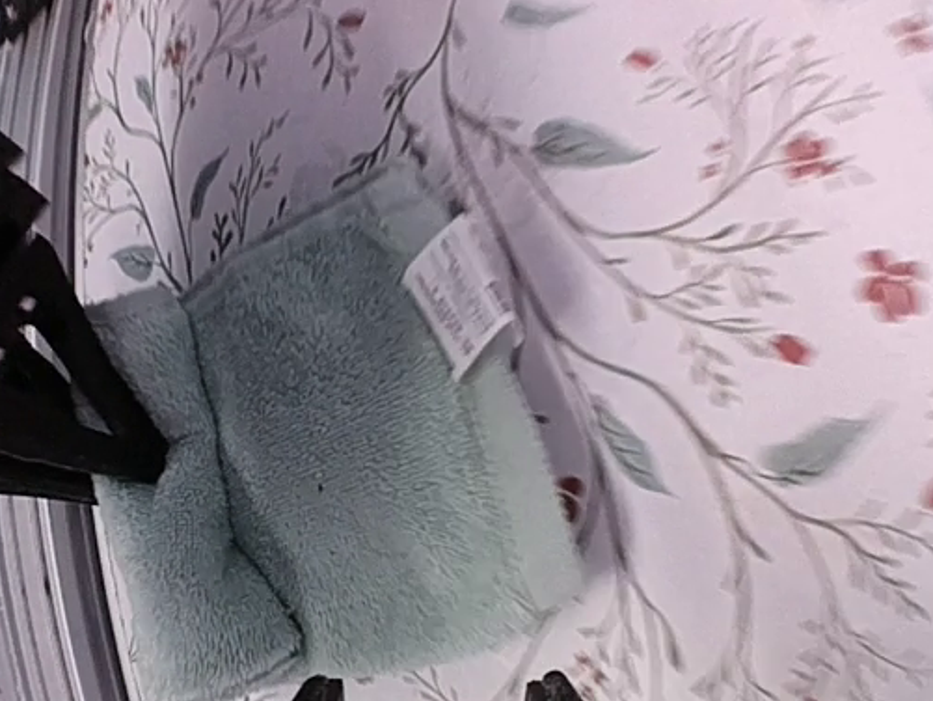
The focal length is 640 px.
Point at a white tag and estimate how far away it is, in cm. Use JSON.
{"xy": [453, 282], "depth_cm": 15.0}
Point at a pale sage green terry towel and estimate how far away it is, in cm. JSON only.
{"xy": [351, 515], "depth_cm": 16.4}
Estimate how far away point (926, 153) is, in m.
0.112
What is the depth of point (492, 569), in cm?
14.8
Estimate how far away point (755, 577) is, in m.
0.127
